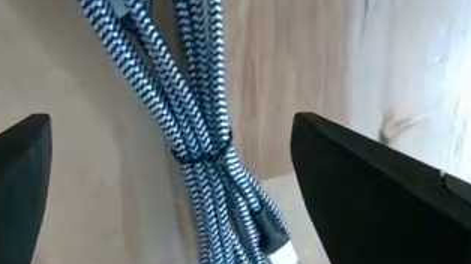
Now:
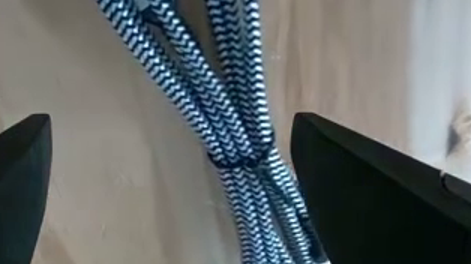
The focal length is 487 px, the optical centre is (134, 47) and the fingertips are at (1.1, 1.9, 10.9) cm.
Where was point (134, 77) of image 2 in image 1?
[108, 76]
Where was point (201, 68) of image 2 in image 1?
[171, 70]
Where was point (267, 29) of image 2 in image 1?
[228, 39]
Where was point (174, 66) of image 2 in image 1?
[147, 68]
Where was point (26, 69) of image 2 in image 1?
[10, 68]
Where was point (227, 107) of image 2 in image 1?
[192, 107]
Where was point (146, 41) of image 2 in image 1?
[124, 44]
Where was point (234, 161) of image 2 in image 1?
[196, 157]
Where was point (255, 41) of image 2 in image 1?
[219, 48]
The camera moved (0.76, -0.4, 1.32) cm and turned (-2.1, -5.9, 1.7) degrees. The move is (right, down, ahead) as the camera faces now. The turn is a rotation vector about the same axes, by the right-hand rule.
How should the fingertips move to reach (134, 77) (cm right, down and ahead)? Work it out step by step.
Match in image 1: (108, 76)
Lens distortion: small
Corrected for the turn = (108, 76) rotated by (2.1, 5.9, -1.7) degrees = (159, 58)
Shift in x = 159 - 134 = 25 px
Pixels from centre = 159 - 134 = 25 px
Depth = (focal length * move right - pixels from centre * move ahead) / shift = (487 * 0.76 - 25 * 1.32) / 25 = (370.12 - 33) / 25 = 337.12 / 25 = 13.5 cm
Right of the camera = (x - centre x) * depth / focal length = (134 - 134) * 13.5 / 487 = 0.0 cm
Down from the camera = (y - centre y) * depth / focal length = (77 - 47) * 13.5 / 487 = 0.8 cm
From the fingertips = (right, down, depth) - fingertips = (0.0, 0.8, 13.5) - (1.1, 1.9, 10.9) = (-1.1, -1.1, 2.6) cm
Would closing now pinch that exact spot? no
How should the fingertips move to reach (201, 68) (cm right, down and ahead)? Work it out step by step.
Match in image 1: (171, 70)
Lens distortion: small
Corrected for the turn = (171, 70) rotated by (2.1, 5.9, -1.7) degrees = (222, 50)
Shift in x = 222 - 201 = 21 px
Pixels from centre = 222 - 134 = 88 px
Depth = (focal length * move right - pixels from centre * move ahead) / shift = (487 * 0.76 - 88 * 1.32) / 21 = (370.12 - 116.16) / 21 = 253.96 / 21 = 12.1 cm
Right of the camera = (x - centre x) * depth / focal length = (201 - 134) * 12.1 / 487 = 1.7 cm
Down from the camera = (y - centre y) * depth / focal length = (68 - 47) * 12.1 / 487 = 0.5 cm
From the fingertips = (right, down, depth) - fingertips = (1.7, 0.5, 12.1) - (1.1, 1.9, 10.9) = (0.6, -1.4, 1.2) cm
Would closing now pinch that exact spot? no
